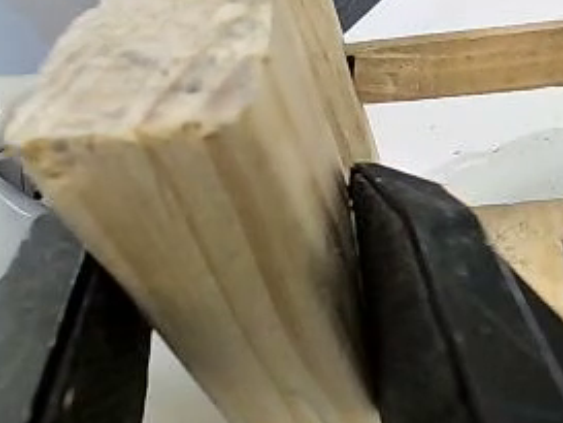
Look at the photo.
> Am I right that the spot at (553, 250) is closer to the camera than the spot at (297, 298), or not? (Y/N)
N
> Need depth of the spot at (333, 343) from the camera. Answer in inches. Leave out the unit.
3.2
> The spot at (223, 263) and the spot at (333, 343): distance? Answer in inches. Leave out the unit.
0.8
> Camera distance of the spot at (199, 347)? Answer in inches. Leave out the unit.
3.1
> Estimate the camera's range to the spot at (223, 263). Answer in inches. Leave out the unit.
2.7
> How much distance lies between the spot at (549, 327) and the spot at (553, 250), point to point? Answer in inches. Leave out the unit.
10.1
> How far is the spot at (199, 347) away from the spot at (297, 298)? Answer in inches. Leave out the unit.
0.6
